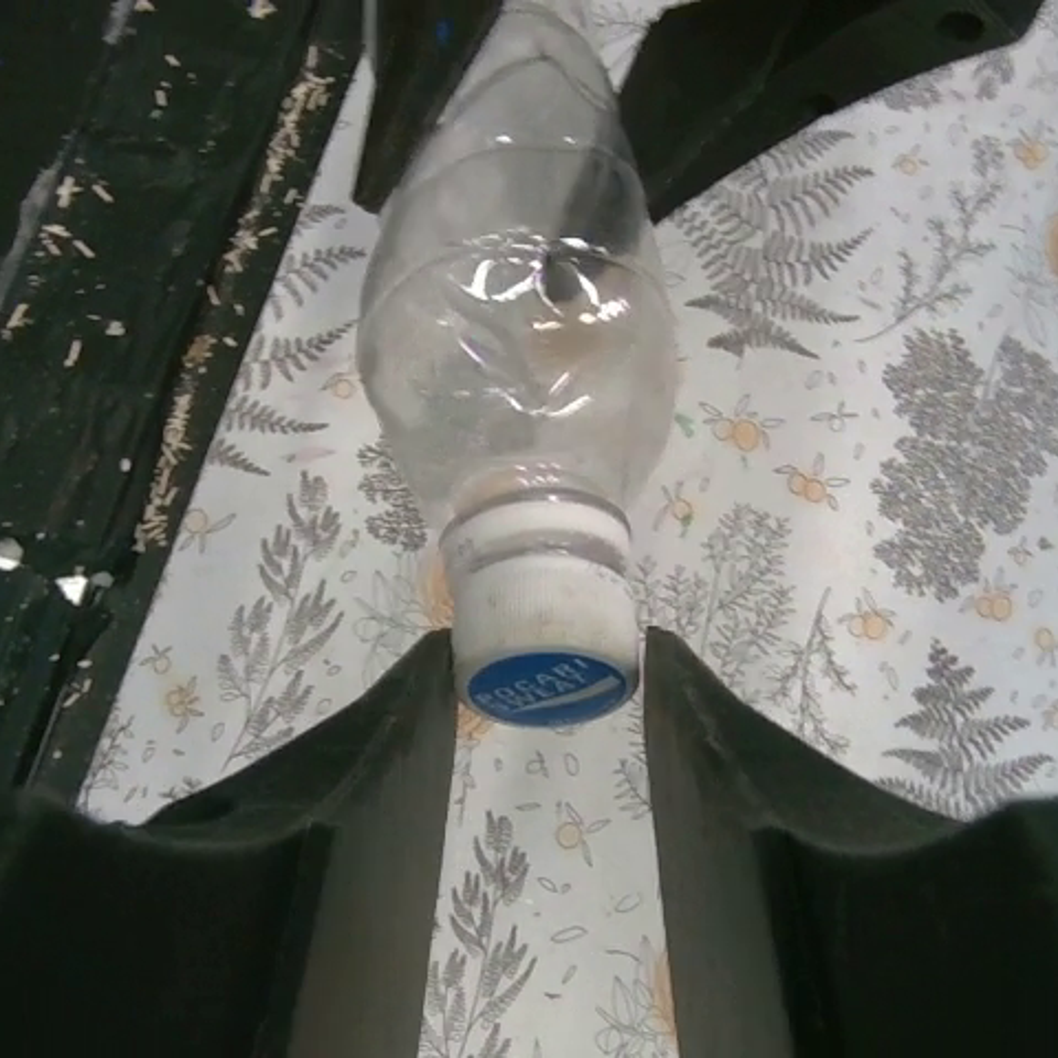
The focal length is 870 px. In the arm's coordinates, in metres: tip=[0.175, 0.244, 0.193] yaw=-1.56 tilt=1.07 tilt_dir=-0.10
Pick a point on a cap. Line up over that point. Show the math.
Cap: pixel (543, 611)
Where the gripper would land: (552, 649)
Gap right in the picture ≈ -0.006 m
Gap up in the picture ≈ 0.004 m
Picture right, in the arm's axes = (cos(yaw), sin(yaw)) = (cos(-1.56), sin(-1.56)) = (0.011, -1.000)
Picture up, in the arm's axes = (-sin(yaw), cos(yaw)) = (1.000, 0.011)
Move = gap right × picture right + gap up × picture up = -0.006 × (0.011, -1.000) + 0.004 × (1.000, 0.011) = (0.004, 0.006) m
Goal = tip + move = (0.175, 0.244) + (0.004, 0.006) = (0.179, 0.250) m
Distance to move = √(0.004² + 0.006²) = 0.007 m
Lined up before moving (within 0.02 m)? 0.007 < 0.02, so yes
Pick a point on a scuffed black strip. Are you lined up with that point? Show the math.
Scuffed black strip: pixel (175, 186)
Where the gripper would land: (552, 649)
Gap right in the picture ≈ -0.117 m
Gap up in the picture ≈ 0.189 m
Picture right, in the arm's axes = (cos(yaw), sin(yaw)) = (cos(-1.56), sin(-1.56)) = (0.011, -1.000)
Picture up, in the arm's axes = (-sin(yaw), cos(yaw)) = (1.000, 0.011)
Move = gap right × picture right + gap up × picture up = -0.117 × (0.011, -1.000) + 0.189 × (1.000, 0.011) = (0.188, 0.119) m
Goal = tip + move = (0.175, 0.244) + (0.188, 0.119) = (0.363, 0.363) m
Distance to move = √(0.188² + 0.119²) = 0.222 m
Lined up (within 0.02 m)? 0.222 ≥ 0.02, so no
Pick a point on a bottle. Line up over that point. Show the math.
Bottle: pixel (519, 342)
Where the gripper would land: (552, 649)
Gap right in the picture ≈ -0.008 m
Gap up in the picture ≈ 0.049 m
Picture right, in the arm's axes = (cos(yaw), sin(yaw)) = (cos(-1.56), sin(-1.56)) = (0.011, -1.000)
Picture up, in the arm's axes = (-sin(yaw), cos(yaw)) = (1.000, 0.011)
Move = gap right × picture right + gap up × picture up = -0.008 × (0.011, -1.000) + 0.049 × (1.000, 0.011) = (0.049, 0.009) m
Goal = tip + move = (0.175, 0.244) + (0.049, 0.009) = (0.224, 0.253) m
Distance to move = √(0.049² + 0.009²) = 0.050 m
Lined up before moving (within 0.02 m)? 0.050 ≥ 0.02, so no
